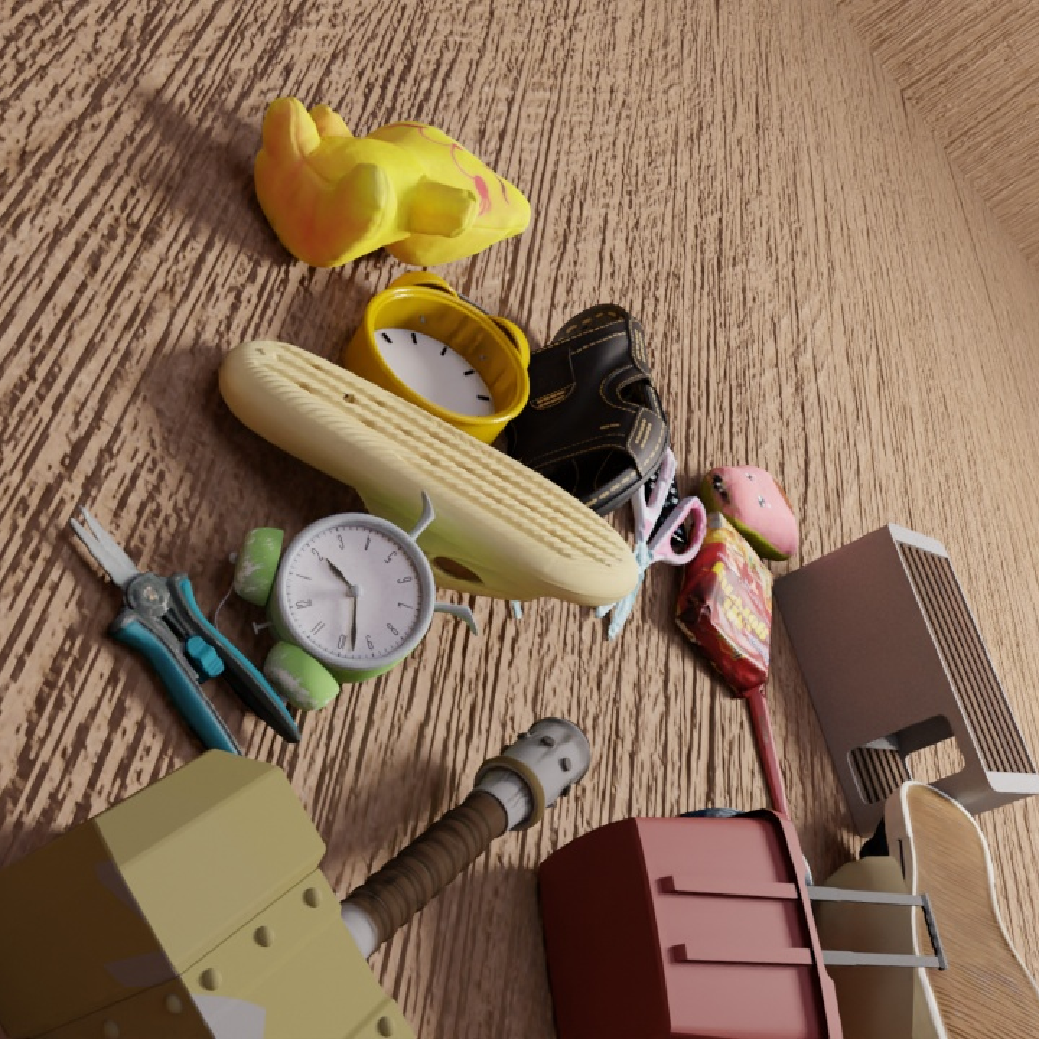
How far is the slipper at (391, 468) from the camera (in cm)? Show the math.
Edge pixels: (217, 370), (621, 597)
True size across the line of sight ≈ 25.8 cm
Size in the image = √((621 - 217)² + (597 - 370)²) = 463 px
Focal length ≈ 1320 px
Depth = focal length · true size / size in the image = 1320 · 25.8 / 463 = 73.6 cm
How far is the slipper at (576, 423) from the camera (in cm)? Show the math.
Edge pixels: (636, 320), (535, 472)
True size across the line of sight ≈ 12.4 cm
Size in the image = √((636 - 535)² + (472 - 320)²) = 182 px
Depth = focal length · true size / size in the image = 1320 · 12.4 / 182 = 89.9 cm
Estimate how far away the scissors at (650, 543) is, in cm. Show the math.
Edge pixels: (672, 450), (610, 640)
True size across the line of sight ≈ 14.2 cm
Size in the image = √((672 - 610)² + (640 - 450)²) = 200 px
Depth = focal length · true size / size in the image = 1320 · 14.2 / 200 = 93.7 cm
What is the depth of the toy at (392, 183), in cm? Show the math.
Edge pixels: (253, 165), (530, 221)
True size across the line of sight ≈ 18.4 cm
Size in the image = √((530 - 253)² + (221 - 165)²) = 283 px
Depth = focal length · true size / size in the image = 1320 · 18.4 / 283 = 85.8 cm
